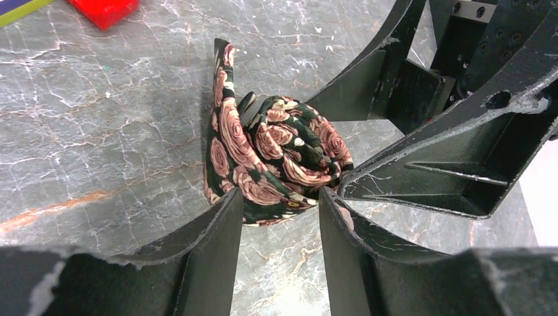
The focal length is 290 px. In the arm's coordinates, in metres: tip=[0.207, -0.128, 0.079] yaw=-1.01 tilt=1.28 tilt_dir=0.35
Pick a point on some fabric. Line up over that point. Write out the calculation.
Fabric: at (278, 157)
Spot straight below the gripper: (279, 194)
Error right in the image: about -0.002 m
Error up in the image: about 0.019 m
Image right, in the arm's axes = (cos(yaw), sin(yaw)) = (cos(-1.01), sin(-1.01)) = (0.532, -0.847)
Image up, in the arm's axes = (-sin(yaw), cos(yaw)) = (0.847, 0.532)
Move = error right * image right + error up * image up = -0.002 * (0.532, -0.847) + 0.019 * (0.847, 0.532) = (0.015, 0.012) m
New position = tip + move = (0.207, -0.128) + (0.015, 0.012) = (0.222, -0.116) m
Length of the move = sqrt(0.015^2 + 0.012^2) = 0.019 m
Lined up to begin with (within 0.02 m)? 0.019 < 0.02, so yes
